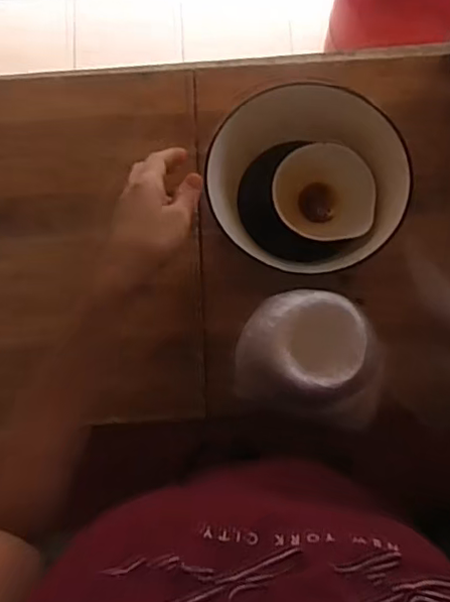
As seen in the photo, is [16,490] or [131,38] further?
[131,38]

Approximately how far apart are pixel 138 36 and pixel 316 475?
1470 millimetres

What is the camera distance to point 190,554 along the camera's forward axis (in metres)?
0.289

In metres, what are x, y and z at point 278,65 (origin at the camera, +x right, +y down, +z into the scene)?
(0.061, -0.270, 0.681)

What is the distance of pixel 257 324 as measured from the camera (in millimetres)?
538

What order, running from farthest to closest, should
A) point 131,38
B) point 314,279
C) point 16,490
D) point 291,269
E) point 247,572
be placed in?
point 131,38, point 314,279, point 291,269, point 16,490, point 247,572

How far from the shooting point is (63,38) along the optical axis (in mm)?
1723

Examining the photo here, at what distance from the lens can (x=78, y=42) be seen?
164.6cm

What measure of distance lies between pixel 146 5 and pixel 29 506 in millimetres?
1585

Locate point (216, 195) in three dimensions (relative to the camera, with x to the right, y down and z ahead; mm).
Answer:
(-8, -103, 580)

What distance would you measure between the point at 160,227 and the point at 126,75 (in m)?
0.287

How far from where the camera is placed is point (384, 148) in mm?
577

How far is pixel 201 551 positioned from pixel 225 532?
0.057ft

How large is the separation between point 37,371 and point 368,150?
37.4 centimetres

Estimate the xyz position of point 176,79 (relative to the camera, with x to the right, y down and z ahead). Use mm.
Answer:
(-55, -252, 678)

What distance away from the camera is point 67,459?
46.1cm

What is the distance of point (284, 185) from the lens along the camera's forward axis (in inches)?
25.14

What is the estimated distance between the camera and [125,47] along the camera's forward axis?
5.344ft

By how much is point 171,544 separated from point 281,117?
0.434 m

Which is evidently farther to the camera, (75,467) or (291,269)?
(291,269)

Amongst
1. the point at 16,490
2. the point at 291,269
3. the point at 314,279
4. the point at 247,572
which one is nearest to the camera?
the point at 247,572

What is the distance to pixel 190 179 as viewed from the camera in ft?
1.664

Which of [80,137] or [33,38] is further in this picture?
[33,38]
